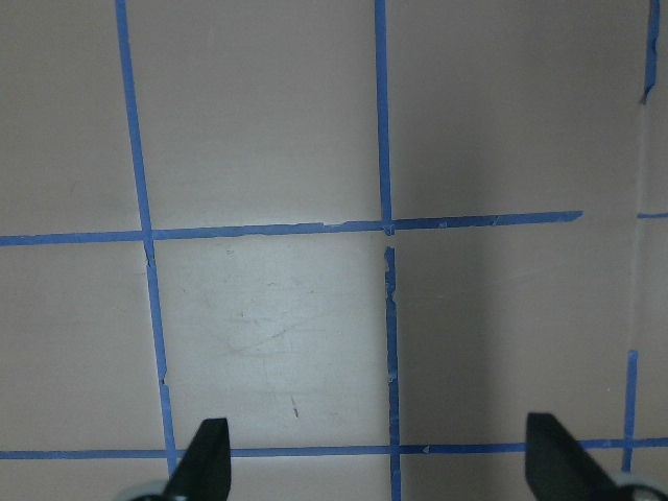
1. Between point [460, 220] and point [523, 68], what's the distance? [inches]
5.9 inches
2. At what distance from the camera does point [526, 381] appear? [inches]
19.5 inches
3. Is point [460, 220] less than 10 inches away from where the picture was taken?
no
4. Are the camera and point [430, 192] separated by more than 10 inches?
yes
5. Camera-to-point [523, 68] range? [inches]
17.6 inches
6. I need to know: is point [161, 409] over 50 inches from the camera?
no
